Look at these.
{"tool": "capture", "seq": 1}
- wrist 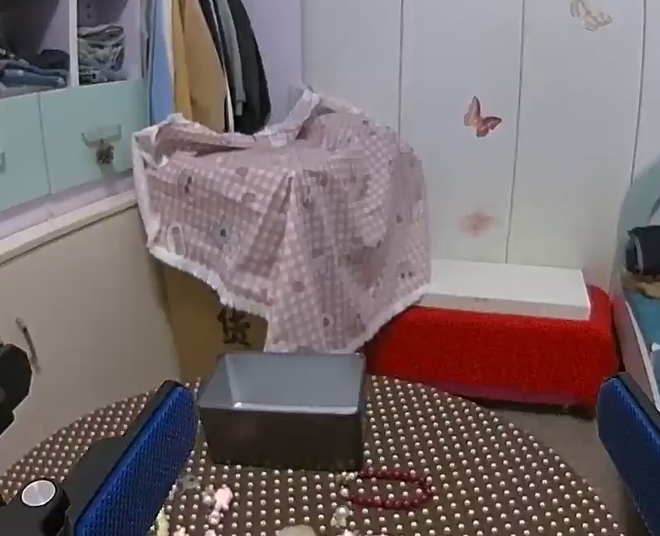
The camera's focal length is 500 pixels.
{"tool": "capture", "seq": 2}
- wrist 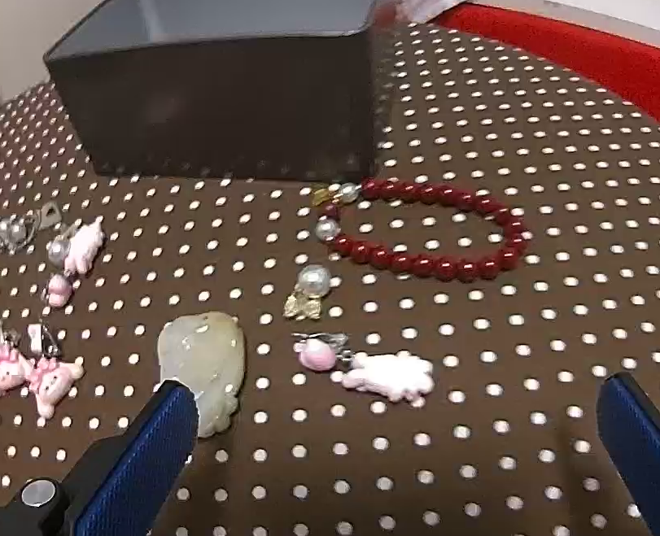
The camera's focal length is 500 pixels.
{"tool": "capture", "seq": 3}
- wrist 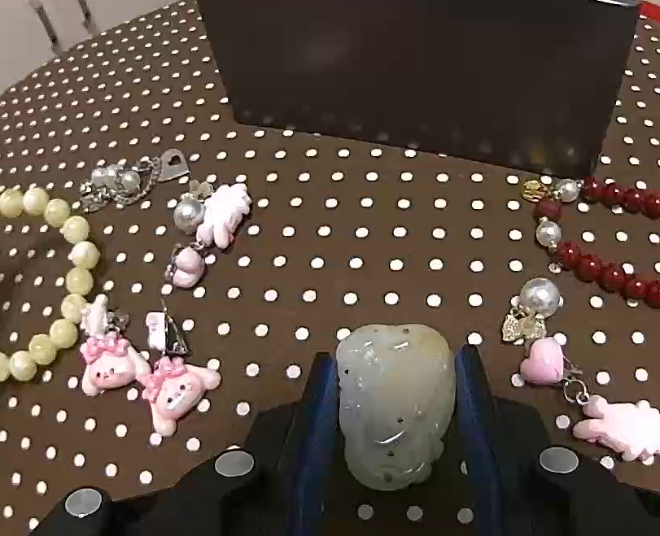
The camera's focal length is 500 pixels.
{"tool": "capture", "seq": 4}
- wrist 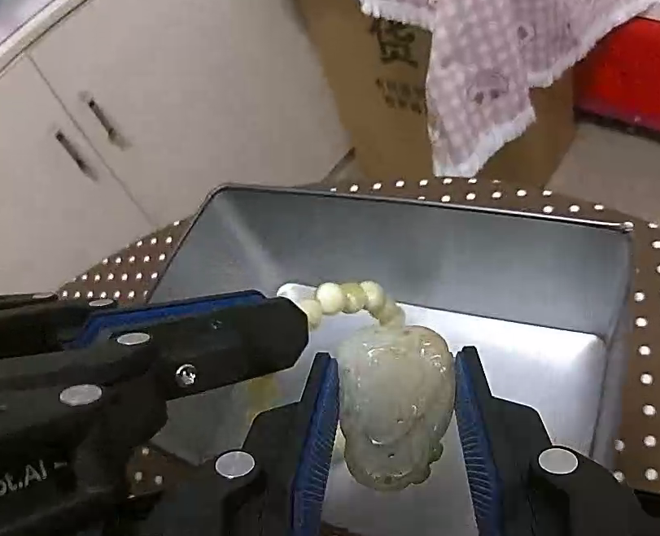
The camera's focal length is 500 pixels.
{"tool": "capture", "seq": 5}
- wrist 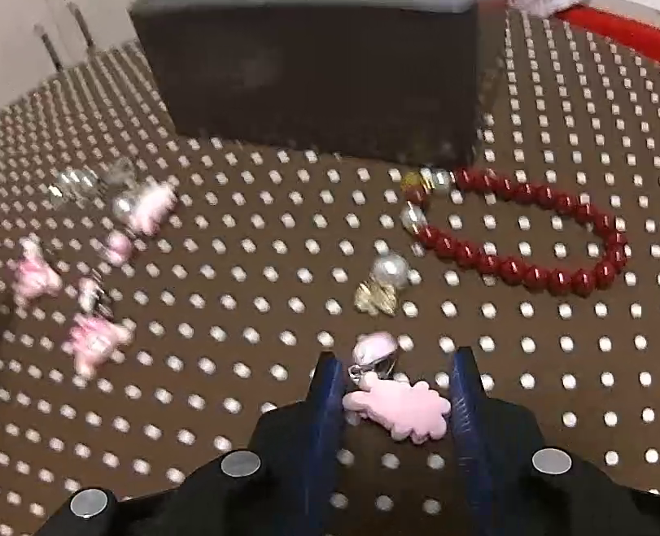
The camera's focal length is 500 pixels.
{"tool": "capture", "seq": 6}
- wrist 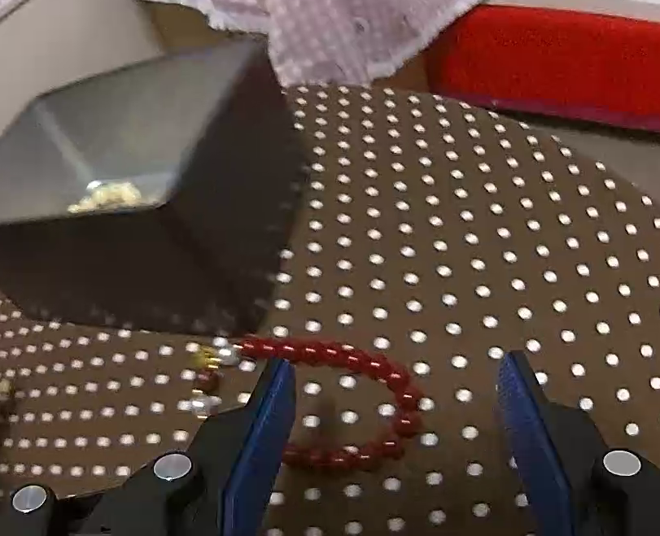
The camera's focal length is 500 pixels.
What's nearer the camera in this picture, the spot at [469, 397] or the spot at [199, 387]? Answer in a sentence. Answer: Of the spot at [469, 397] and the spot at [199, 387], the one in front from the camera's view is the spot at [469, 397].
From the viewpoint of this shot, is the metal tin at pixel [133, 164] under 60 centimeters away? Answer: yes
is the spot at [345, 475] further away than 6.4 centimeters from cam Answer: yes
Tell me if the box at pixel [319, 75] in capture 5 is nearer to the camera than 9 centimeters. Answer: no
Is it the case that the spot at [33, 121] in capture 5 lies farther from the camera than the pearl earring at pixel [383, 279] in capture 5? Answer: yes
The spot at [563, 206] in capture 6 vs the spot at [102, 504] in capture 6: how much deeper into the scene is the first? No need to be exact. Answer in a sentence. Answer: Along the viewing axis, the spot at [563, 206] in capture 6 lies beyond the spot at [102, 504] in capture 6 by 10 centimeters.
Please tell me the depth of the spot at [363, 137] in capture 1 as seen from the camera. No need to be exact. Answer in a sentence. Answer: The scene depth at the spot at [363, 137] in capture 1 is 145 centimeters.
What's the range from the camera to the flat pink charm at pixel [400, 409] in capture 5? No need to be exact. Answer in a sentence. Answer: The depth of the flat pink charm at pixel [400, 409] in capture 5 is 13 centimeters.
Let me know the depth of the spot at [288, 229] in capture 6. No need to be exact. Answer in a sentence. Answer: The range from the camera to the spot at [288, 229] in capture 6 is 21 centimeters.
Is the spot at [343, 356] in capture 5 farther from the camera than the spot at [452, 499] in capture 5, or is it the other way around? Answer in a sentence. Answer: Between the spot at [343, 356] in capture 5 and the spot at [452, 499] in capture 5, the greater distance from the camera belongs to the spot at [343, 356] in capture 5.
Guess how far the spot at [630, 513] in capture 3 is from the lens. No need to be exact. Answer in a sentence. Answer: The estimated depth of the spot at [630, 513] in capture 3 from the camera is 6 centimeters.
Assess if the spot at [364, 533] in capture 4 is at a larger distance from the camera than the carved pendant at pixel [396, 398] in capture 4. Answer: yes
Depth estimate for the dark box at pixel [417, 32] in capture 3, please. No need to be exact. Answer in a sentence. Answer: The distance between the camera and the dark box at pixel [417, 32] in capture 3 comes out to 14 centimeters.
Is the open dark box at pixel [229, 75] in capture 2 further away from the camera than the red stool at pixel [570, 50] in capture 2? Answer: no
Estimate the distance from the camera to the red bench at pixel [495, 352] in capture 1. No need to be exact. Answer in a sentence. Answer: The red bench at pixel [495, 352] in capture 1 has a depth from the camera of 145 centimeters.
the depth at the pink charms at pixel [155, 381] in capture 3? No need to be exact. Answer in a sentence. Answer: The photo places the pink charms at pixel [155, 381] in capture 3 at a depth of 13 centimeters.
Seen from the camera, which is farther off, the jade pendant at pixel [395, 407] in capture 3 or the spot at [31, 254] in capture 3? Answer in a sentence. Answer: From the camera's viewpoint, the farther of the jade pendant at pixel [395, 407] in capture 3 and the spot at [31, 254] in capture 3 is the spot at [31, 254] in capture 3.
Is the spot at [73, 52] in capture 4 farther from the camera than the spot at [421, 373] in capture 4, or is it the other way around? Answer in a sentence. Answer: For the spot at [73, 52] in capture 4 versus the spot at [421, 373] in capture 4, the deeper object is the spot at [73, 52] in capture 4.
